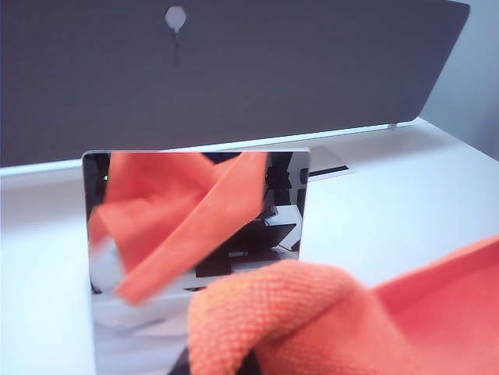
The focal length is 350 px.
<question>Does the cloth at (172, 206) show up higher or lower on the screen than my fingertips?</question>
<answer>Higher</answer>
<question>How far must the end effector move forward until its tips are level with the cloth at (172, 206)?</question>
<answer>Approx. 7.3 inches</answer>
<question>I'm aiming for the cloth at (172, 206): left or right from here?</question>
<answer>Left</answer>
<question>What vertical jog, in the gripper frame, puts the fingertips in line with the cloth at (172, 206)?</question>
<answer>Down by 3.0 inches</answer>
